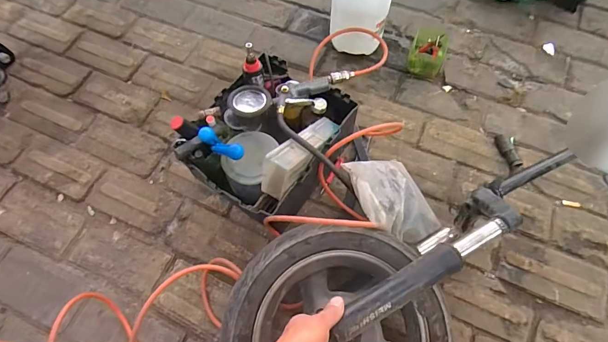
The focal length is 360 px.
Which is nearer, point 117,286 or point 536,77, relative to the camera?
point 117,286

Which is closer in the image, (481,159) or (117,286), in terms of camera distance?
(117,286)

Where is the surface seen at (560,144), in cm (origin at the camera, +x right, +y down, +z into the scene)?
(55.3, -5.7, 77.2)

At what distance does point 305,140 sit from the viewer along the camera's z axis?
0.625 meters

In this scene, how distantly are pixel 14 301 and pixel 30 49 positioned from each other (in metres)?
0.619

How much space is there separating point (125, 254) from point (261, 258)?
1.071ft

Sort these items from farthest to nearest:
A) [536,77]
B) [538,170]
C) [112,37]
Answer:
[112,37], [536,77], [538,170]

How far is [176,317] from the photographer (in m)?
0.649

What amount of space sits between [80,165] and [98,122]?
0.366 feet

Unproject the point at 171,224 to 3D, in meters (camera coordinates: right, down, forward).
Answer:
(-0.268, 0.108, 0.731)

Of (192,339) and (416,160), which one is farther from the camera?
(416,160)

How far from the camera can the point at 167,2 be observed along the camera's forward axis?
0.997 meters

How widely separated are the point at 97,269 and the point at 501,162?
0.839 m

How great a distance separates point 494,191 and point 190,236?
56.8cm

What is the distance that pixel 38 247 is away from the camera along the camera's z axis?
718mm

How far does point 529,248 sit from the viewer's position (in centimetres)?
68.3

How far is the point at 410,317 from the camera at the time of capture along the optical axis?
0.564m

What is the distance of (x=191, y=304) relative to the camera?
65.9 centimetres

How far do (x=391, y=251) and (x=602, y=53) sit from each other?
77.7 cm

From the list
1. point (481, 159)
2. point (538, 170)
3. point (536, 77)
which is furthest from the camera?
point (536, 77)

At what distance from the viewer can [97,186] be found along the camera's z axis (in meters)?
0.769

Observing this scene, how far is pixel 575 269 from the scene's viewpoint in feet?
2.159

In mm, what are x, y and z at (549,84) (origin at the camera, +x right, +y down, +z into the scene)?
(578, -204, 846)
